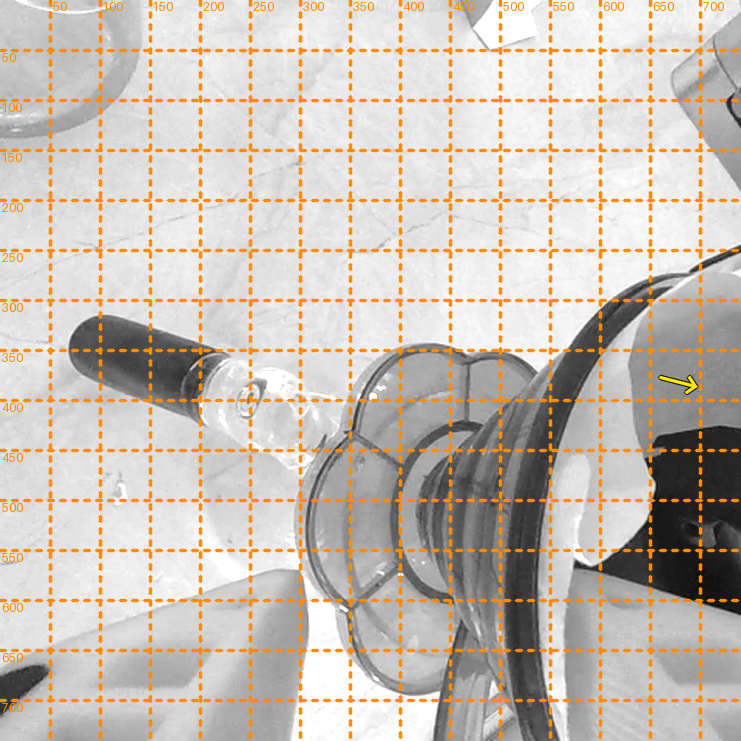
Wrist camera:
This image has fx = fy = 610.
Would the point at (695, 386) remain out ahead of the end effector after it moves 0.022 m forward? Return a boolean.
True
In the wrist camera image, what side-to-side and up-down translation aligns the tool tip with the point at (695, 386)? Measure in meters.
Right by 0.055 m, then up by 0.015 m.
